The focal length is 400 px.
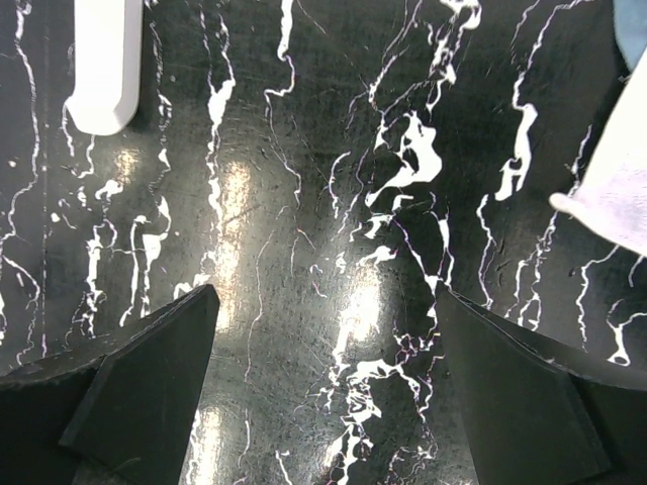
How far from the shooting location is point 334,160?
0.778 feet

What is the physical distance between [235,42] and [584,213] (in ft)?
0.69

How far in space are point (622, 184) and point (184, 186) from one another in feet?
0.80

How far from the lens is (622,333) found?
225 millimetres

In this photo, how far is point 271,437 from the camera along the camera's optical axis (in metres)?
0.29

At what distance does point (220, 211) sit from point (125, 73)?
0.10 m

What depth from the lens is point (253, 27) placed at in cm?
23.0

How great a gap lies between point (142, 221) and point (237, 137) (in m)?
0.09

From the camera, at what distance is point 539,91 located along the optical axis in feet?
0.68

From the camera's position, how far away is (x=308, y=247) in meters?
0.25

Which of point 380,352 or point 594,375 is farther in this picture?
point 380,352

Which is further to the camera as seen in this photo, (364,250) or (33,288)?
(33,288)

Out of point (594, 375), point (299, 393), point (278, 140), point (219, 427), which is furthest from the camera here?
point (219, 427)

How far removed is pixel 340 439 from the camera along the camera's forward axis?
0.913ft

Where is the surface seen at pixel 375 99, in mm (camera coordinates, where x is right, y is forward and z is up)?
(27, 225, 84)

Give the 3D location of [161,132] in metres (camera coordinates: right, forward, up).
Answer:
(-0.108, 0.256, 0.074)

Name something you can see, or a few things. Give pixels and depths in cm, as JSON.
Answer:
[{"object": "off-white cloth", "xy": [607, 207], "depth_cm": 17.8}]

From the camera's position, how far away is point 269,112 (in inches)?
9.40
